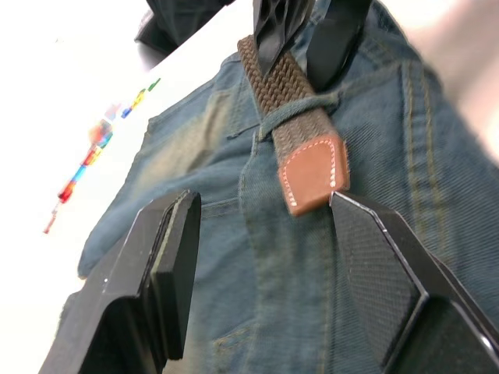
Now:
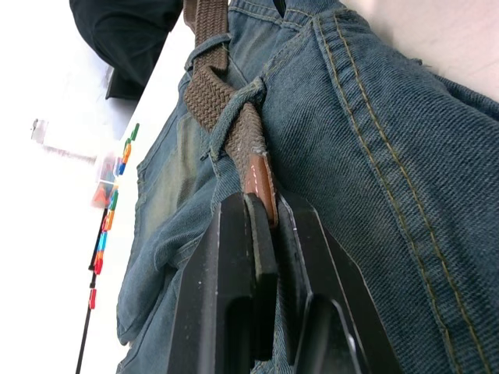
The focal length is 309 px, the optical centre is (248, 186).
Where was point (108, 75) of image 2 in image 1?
[144, 18]
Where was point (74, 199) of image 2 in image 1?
[69, 124]
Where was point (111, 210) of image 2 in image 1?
[100, 148]
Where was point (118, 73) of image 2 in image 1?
[156, 21]
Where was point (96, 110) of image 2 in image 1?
[122, 47]
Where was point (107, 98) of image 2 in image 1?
[135, 40]
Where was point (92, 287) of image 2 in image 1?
[53, 214]
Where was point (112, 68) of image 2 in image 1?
[151, 13]
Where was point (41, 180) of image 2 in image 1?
[44, 93]
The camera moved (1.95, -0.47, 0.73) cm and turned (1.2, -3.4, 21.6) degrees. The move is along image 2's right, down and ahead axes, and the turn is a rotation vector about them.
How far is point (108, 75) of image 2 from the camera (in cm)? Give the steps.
Match in image 1: (144, 18)
Lens distortion: small
Without the rotation = (144, 18) rotated by (-1.2, 3.4, -21.6) degrees = (113, 75)
Parallax in x = 113 − 108 = 5 px, too small to triangulate
Estimated depth ≈ 92.3 cm
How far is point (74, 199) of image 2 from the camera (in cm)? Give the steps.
Match in image 1: (69, 124)
Lens distortion: small
Without the rotation = (69, 124) rotated by (-1.2, 3.4, -21.6) degrees = (84, 197)
Parallax in x = 84 − 74 = 10 px
Pixels from centre = 84 − 248 = -164 px
Depth = (focal length × move right − pixels from centre × move ahead) ÷ parallax = (309 × 1.95 − (-164) × 0.73) ÷ 10 = (602.55 − (-119.72)) ÷ 10 = 722.27 ÷ 10 = 72.2 cm
